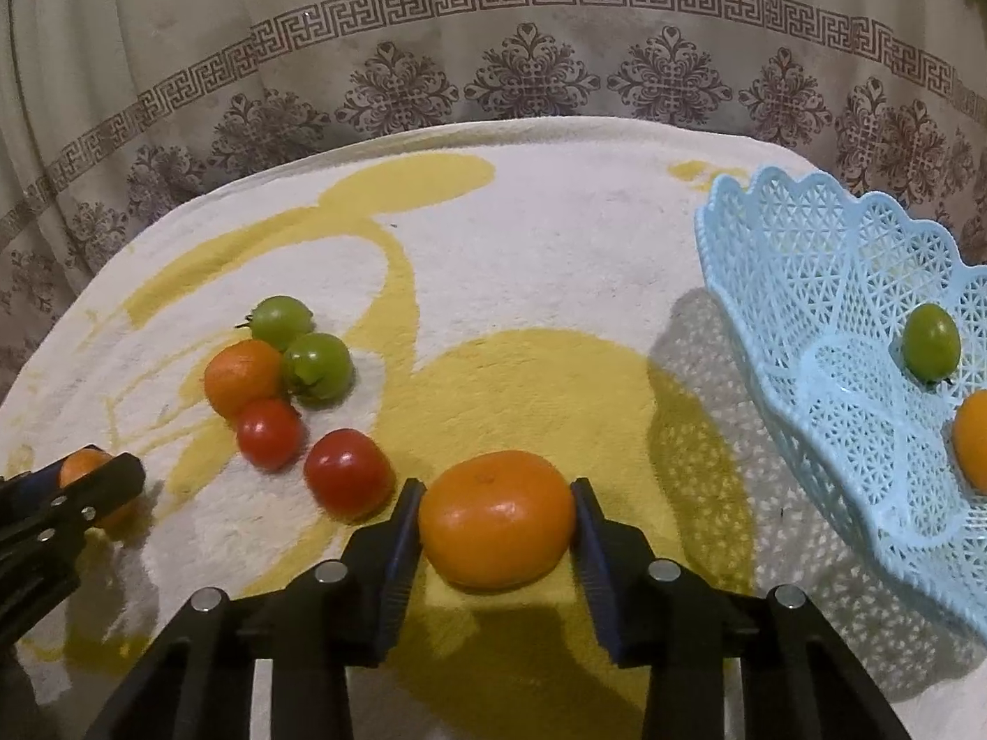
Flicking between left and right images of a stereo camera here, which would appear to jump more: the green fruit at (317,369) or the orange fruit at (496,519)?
The orange fruit.

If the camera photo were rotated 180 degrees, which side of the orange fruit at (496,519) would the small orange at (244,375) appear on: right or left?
Right.

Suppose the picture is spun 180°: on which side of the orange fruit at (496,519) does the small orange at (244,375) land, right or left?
Right.

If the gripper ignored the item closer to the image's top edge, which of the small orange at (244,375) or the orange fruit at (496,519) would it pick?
The orange fruit.

